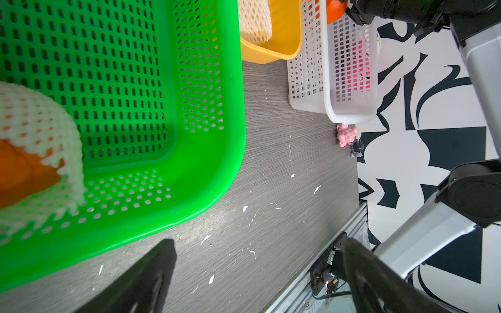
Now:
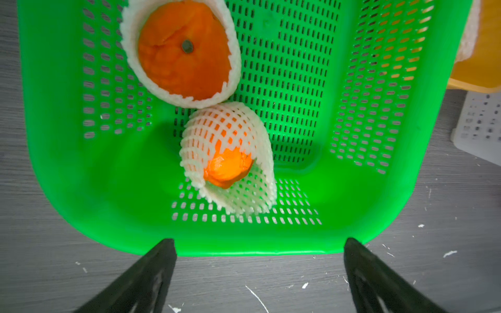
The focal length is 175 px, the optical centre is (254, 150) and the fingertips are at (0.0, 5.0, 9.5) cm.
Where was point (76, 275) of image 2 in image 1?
out of view
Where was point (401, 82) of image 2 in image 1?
[211, 44]
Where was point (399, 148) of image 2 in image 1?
[225, 101]
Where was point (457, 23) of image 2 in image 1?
out of view
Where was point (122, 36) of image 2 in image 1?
out of view
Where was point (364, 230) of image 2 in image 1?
[215, 185]
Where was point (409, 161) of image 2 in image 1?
[235, 109]
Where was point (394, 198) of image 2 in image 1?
[232, 147]
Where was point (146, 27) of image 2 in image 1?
out of view
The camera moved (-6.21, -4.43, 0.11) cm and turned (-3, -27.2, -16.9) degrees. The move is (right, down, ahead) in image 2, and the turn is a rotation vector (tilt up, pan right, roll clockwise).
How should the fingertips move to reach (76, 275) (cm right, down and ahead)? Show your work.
Match in image 1: out of view, so can't triangulate
Depth ~ 20.0 cm
Right of the camera ~ -20.5 cm
Down from the camera ~ 13.4 cm
From the fingertips = (right, down, depth) - fingertips = (-20.5, 13.4, 20.0) - (0.0, 5.0, 9.5) = (-20.5, 8.4, 10.5) cm
Between the fingers? no
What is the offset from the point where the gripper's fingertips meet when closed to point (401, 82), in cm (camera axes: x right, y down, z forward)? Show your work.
Match in image 1: (211, 44)
Lens distortion: small
Corrected for the turn = (211, 44) rotated by (3, 27.2, 16.9) degrees = (332, 31)
Shift in x = 332 - 401 = -69 px
Pixels from centre = 332 - 254 = 78 px
Depth = (focal length * move right - pixels from centre * move ahead) / shift = (175 * (-6.21) - 78 * 0.11) / (-69) = (-1086.75 - 8.58) / (-69) = -1095.33 / (-69) = 15.9 cm
Right of the camera ~ 13.3 cm
Down from the camera ~ -5.8 cm
From the fingertips = (right, down, depth) - fingertips = (13.3, -5.8, 15.9) - (0.0, 5.0, 9.5) = (13.3, -10.8, 6.4) cm
Between the fingers? no
